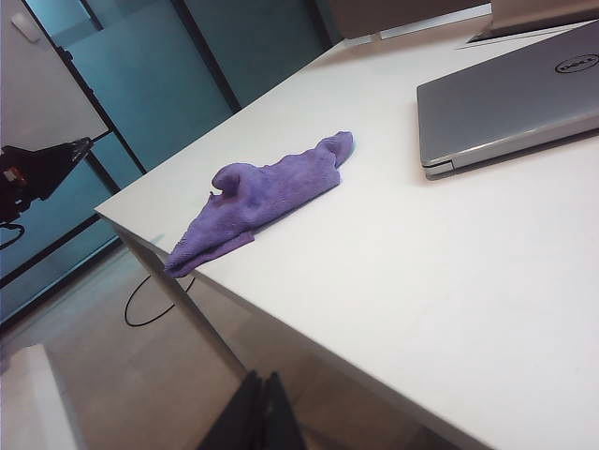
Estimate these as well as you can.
The silver-grey laptop at x=527, y=97 closer than 20 cm to the fingertips?
(A) No
(B) Yes
Answer: (A) No
From fingertips to the violet-purple rag at x=258, y=194, what's the distance?
(A) 40.0 cm
(B) 20.4 cm
Answer: (A) 40.0 cm
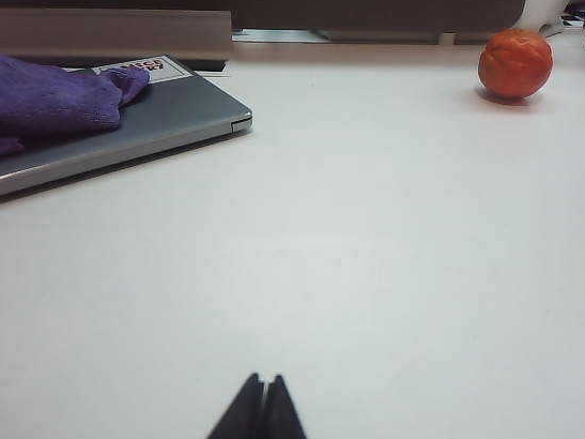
The silver-grey laptop at x=182, y=109 closer than 30 cm to the fingertips?
(A) Yes
(B) No
Answer: (B) No
From fingertips to the violet-purple rag at x=18, y=100, what's the distance?
(A) 71.0 cm
(B) 123.5 cm
(C) 23.5 cm
(D) 40.9 cm
Answer: (D) 40.9 cm
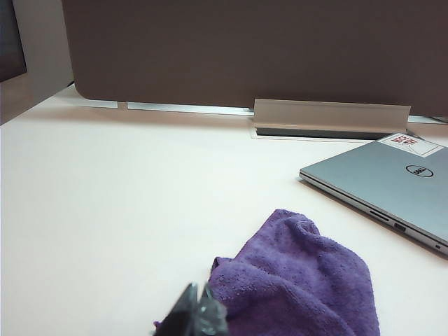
The violet-purple rag at x=283, y=262 closer than 10 cm to the fingertips?
(A) No
(B) Yes
Answer: (A) No
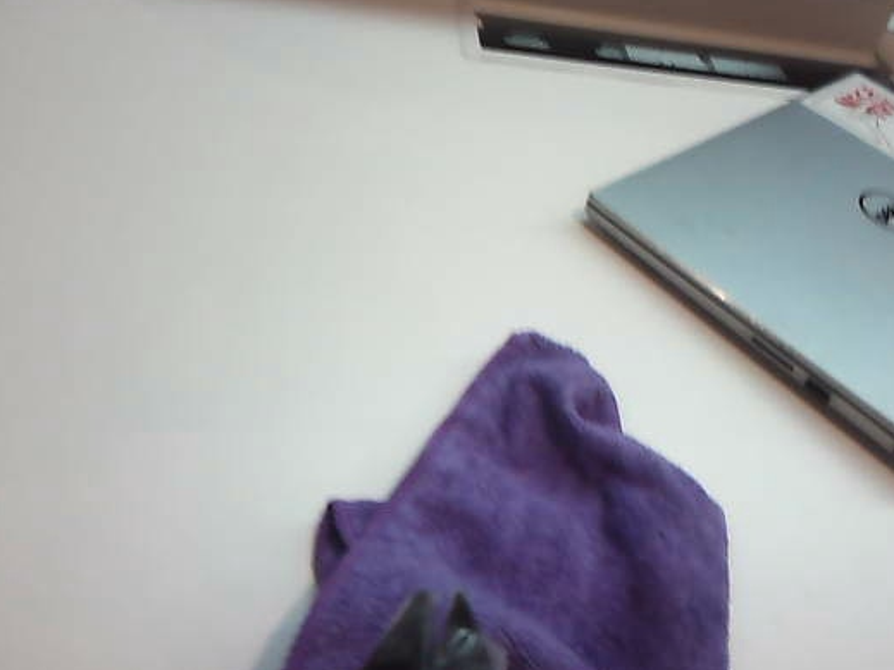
The violet-purple rag at x=583, y=548 closer than 10 cm to the fingertips?
(A) Yes
(B) No
Answer: (B) No
